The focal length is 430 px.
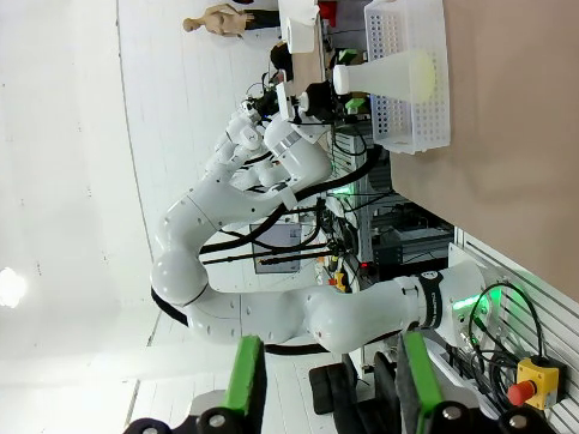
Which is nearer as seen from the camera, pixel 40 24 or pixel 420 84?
pixel 420 84

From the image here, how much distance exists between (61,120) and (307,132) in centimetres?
392.5

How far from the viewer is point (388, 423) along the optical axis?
2141mm

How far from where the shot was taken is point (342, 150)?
6.681 feet

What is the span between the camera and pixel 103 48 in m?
3.87

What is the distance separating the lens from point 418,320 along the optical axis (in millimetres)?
839

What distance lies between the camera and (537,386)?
0.61 m

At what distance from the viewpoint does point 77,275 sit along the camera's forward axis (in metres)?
4.29

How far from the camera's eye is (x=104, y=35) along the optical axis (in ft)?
12.62

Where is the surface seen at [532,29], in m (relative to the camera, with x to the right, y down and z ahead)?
(0.289, -0.233, 0.436)

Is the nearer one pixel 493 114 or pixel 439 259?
pixel 493 114

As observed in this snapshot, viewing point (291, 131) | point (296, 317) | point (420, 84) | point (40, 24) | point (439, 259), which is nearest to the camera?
point (420, 84)

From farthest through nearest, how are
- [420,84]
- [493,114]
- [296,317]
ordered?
[296,317] → [420,84] → [493,114]

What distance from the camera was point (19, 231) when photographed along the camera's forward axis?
4079 mm

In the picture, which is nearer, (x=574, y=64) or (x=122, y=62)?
(x=574, y=64)

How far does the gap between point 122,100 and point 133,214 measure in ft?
3.79

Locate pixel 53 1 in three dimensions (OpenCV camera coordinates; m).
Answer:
(-2.447, -2.239, 3.653)

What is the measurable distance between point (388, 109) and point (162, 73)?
12.137 ft

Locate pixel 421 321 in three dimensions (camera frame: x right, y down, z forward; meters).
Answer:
(0.267, 0.212, 0.841)

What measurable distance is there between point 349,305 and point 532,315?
0.35m

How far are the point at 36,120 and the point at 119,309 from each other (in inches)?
86.94

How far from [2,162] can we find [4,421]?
8.529 ft

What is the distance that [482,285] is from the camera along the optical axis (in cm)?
83.8
